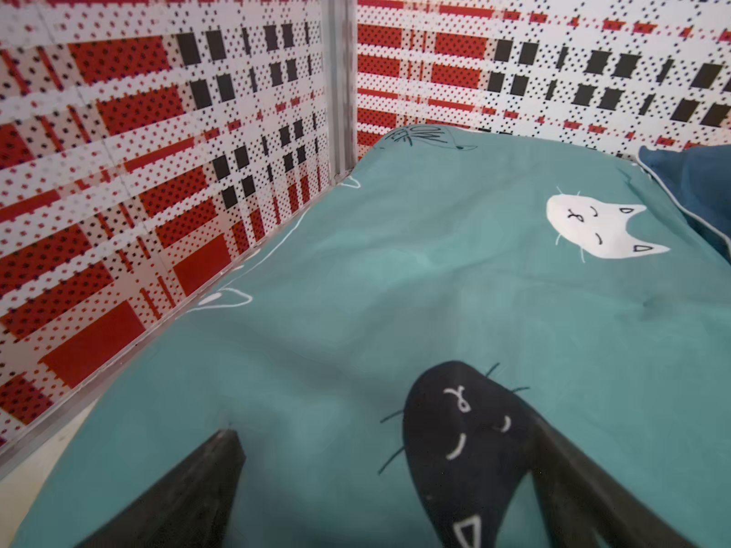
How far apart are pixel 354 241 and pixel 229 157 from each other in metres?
0.221

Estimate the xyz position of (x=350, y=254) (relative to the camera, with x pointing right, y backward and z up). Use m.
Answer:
(-0.009, -0.196, 0.012)

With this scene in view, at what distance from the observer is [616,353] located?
0.467 feet

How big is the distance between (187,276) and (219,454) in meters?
0.298

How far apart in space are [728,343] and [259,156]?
42.8cm

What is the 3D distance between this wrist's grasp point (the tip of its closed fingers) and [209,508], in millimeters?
49

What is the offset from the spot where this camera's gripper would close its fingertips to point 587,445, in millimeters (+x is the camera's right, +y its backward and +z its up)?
(82, -21, -14)

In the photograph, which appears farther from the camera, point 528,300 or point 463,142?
point 463,142

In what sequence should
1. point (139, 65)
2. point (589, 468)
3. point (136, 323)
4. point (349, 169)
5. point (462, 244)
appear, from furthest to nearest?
point (349, 169)
point (136, 323)
point (139, 65)
point (462, 244)
point (589, 468)

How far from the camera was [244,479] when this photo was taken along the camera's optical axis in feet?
0.386

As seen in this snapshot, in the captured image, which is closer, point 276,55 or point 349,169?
point 276,55

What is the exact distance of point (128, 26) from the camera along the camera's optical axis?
0.762ft

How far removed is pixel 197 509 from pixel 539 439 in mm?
95

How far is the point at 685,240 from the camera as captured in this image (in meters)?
0.220

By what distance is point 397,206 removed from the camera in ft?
0.822

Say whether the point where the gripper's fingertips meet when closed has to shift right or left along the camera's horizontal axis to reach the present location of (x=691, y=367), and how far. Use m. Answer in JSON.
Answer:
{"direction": "right", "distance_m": 0.147}

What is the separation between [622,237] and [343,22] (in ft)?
1.343

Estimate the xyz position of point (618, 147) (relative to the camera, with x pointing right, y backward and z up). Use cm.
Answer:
(33.1, -38.2, 15.5)

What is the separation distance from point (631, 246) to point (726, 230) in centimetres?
9.9

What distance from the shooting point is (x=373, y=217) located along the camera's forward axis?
0.238 m

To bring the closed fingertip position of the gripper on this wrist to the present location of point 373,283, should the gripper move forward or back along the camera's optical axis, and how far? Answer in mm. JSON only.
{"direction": "forward", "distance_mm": 81}

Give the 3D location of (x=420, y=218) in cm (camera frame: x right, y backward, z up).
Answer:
(4.3, -23.4, 4.0)

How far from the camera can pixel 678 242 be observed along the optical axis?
219mm

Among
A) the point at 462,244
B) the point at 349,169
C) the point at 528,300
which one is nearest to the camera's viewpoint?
the point at 528,300

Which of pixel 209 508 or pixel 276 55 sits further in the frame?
pixel 276 55

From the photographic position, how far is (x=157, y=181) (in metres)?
0.287

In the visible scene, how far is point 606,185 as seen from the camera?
0.288m
